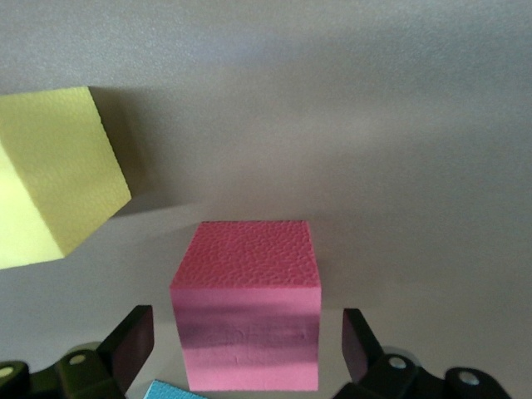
### A caption banner slides in from one edge of the photo. From which edge, bottom or top, must it come to cover the pink cube at (246, 287) before the yellow block at (63, 184)?
bottom

### Once the picture is rotated 180 degrees, which would have the larger top-origin y pixel value, the yellow block at (63, 184) or the pink cube at (246, 287)?
the yellow block

### If this photo were flipped horizontally, left to right, would the pink cube at (246, 287) be on the right or left side of the yellow block at (63, 184)?
left

### If the photo were rotated 90 degrees clockwise, would the pink cube at (246, 287) appear above or below the yellow block at (63, 184)?
below

